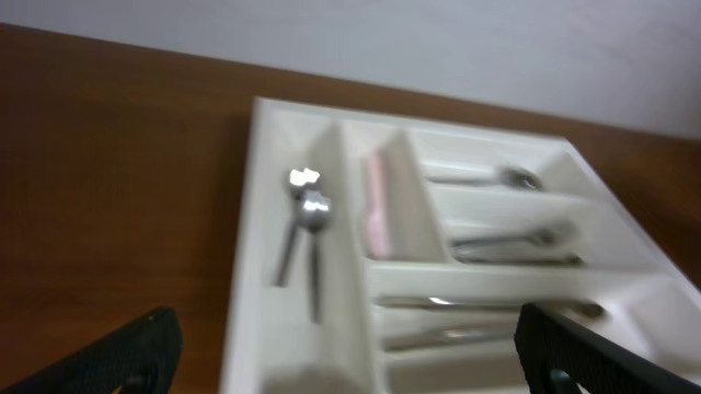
Need the farther of the point at x=134, y=303 and the point at x=600, y=371 from the camera.
The point at x=134, y=303

Need the farther of the point at x=585, y=83 and the point at x=207, y=284 from the camera.
The point at x=585, y=83

Need the farther of the point at x=581, y=236 and the point at x=598, y=339 from the camera.
The point at x=581, y=236

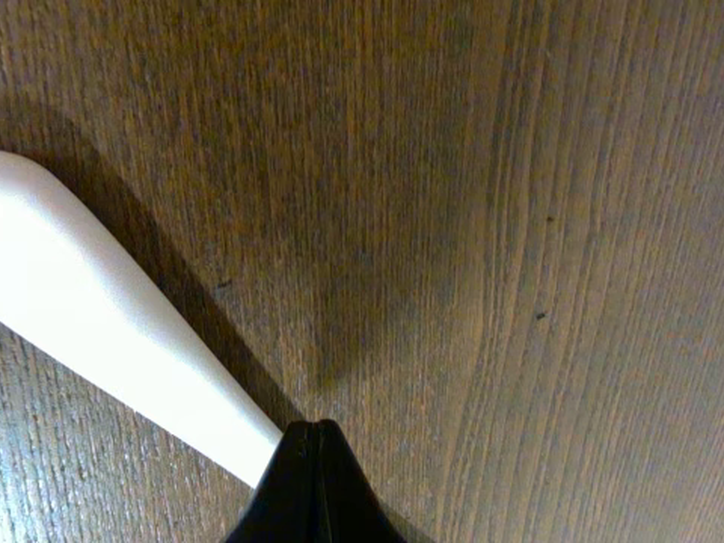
Need the farther of the point at x=590, y=192 and the point at x=36, y=186 from the camera.
The point at x=590, y=192

Need the farther of the point at x=0, y=239 and the point at x=554, y=219 from the camera.
The point at x=554, y=219

Need the farther of the point at x=187, y=349 and the point at x=697, y=509 from the camera.
The point at x=697, y=509

